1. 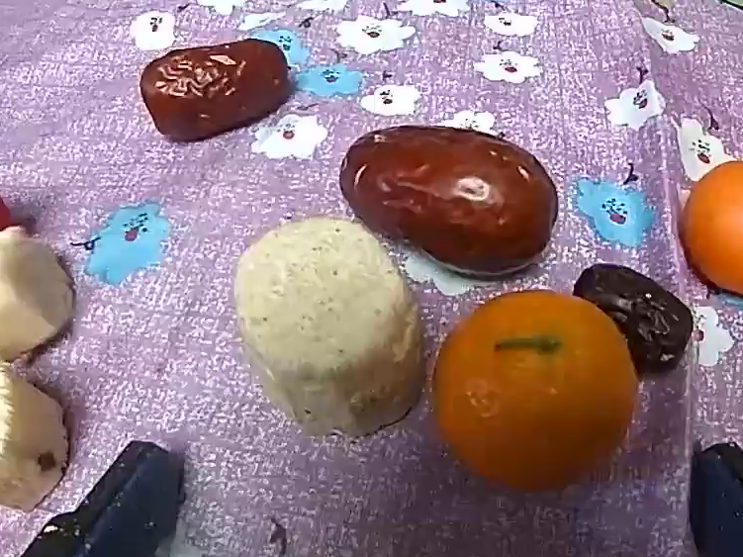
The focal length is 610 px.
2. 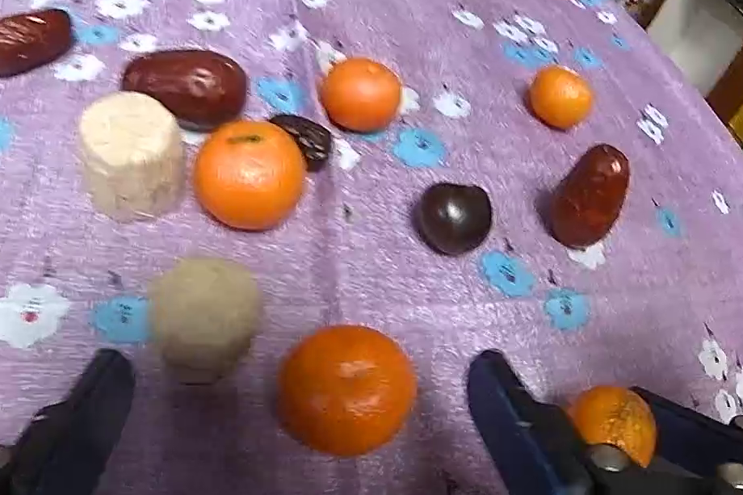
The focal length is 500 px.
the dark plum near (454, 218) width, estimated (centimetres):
3
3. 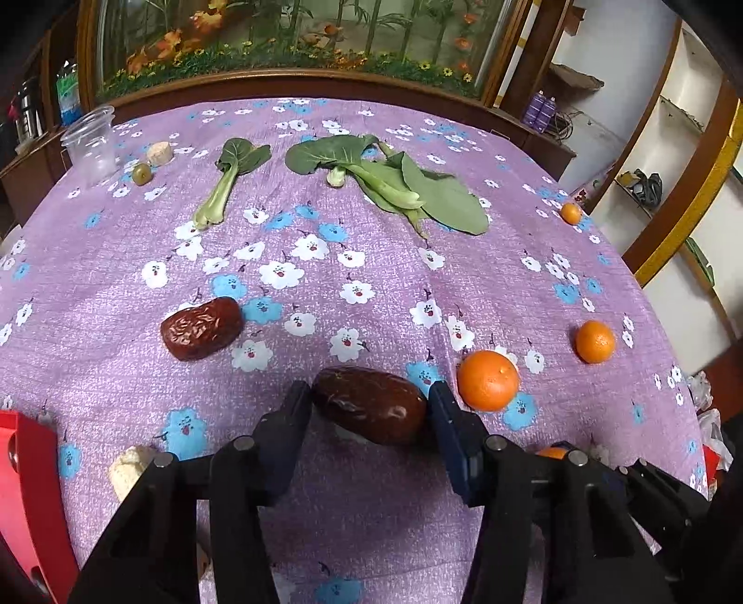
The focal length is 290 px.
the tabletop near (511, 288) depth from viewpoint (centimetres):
21
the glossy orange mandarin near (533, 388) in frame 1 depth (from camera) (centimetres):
9
